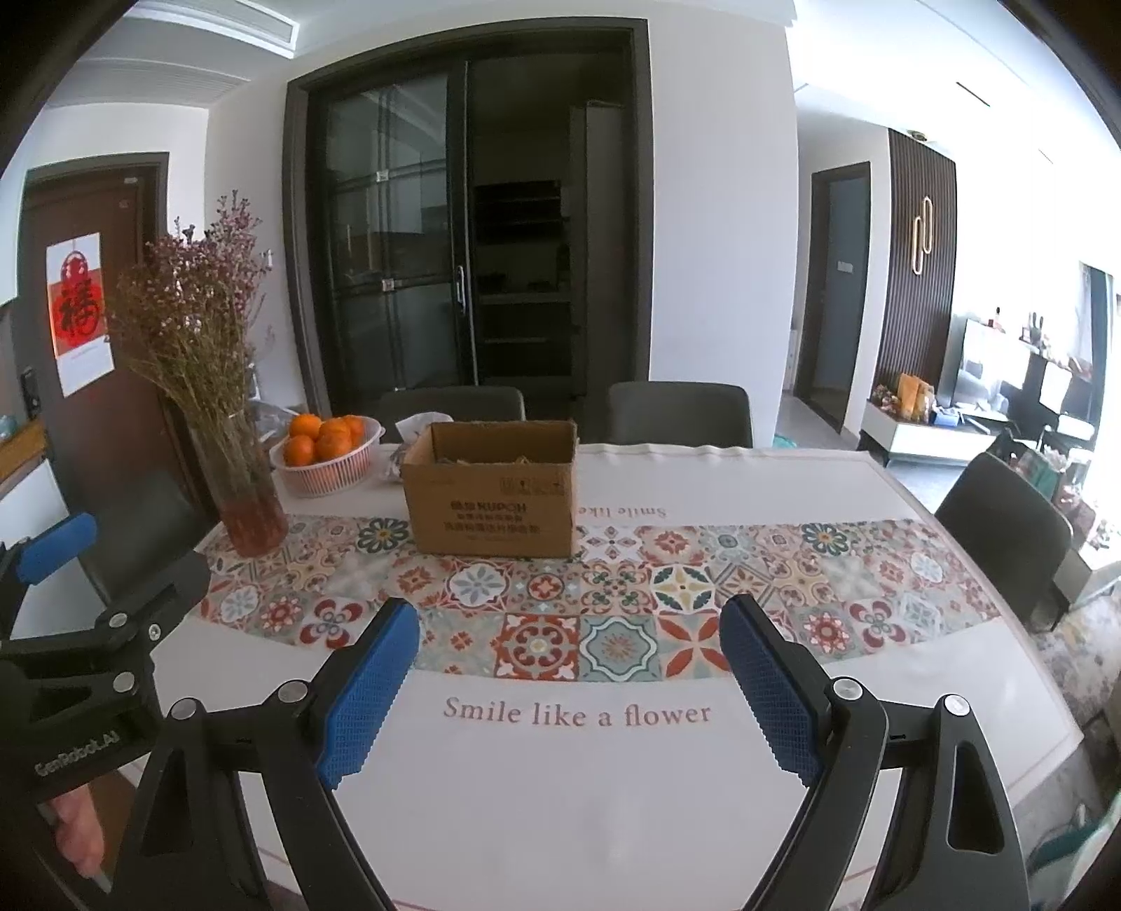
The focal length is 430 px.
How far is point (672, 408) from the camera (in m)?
0.99
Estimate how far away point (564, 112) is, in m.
1.51
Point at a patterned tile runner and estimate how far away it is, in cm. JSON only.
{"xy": [617, 589], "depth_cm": 56.3}
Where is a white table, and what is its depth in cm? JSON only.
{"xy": [561, 785], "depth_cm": 32.9}
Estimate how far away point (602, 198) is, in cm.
154.8
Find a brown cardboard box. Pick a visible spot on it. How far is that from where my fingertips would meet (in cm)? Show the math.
Where the fingertips would meet: at (570, 601), depth ≈ 12.9 cm
Brown cardboard box: at (494, 488), depth ≈ 56.0 cm
Ahead = object depth − fingertip depth = 56.0 − 12.9 = 43.1 cm
Right of the fingertips ≈ -9.5 cm
Down from the fingertips ≈ -2.9 cm
Straight-line distance = √(ahead² + right² + down²) = √(43.1² + (-9.5)² + (-2.9)²) = 44.2 cm
